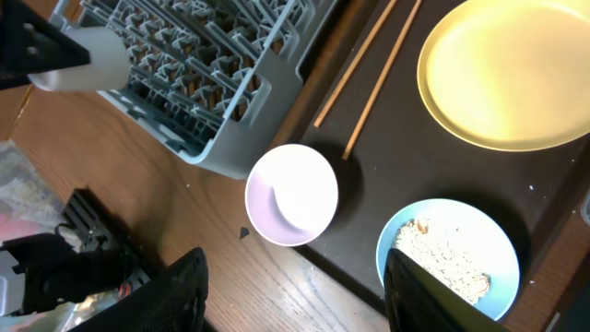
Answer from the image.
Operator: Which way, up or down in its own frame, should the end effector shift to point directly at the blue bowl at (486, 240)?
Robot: For pointing at the blue bowl at (486, 240), the required vertical shift in the end effector's frame is down.
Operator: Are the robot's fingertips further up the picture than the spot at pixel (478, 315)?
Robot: Yes.
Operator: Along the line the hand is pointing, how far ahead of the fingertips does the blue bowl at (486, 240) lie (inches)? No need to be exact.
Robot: Still 7 in.
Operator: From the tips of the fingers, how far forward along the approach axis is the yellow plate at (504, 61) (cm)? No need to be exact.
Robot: 27 cm or so.
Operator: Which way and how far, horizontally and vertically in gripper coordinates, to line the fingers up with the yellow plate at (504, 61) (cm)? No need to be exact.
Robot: The gripper should go 23 cm right and 4 cm up.
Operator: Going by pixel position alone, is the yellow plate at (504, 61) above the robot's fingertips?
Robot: Yes.
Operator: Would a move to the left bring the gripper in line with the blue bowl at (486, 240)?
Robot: no
